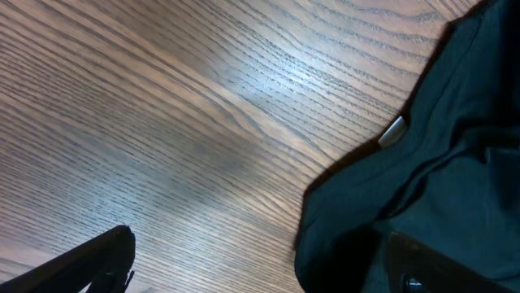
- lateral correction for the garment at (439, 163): Right.
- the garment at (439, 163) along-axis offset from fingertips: 11.8 centimeters.
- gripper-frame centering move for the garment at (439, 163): 14.7 centimeters right / 3.5 centimeters down.
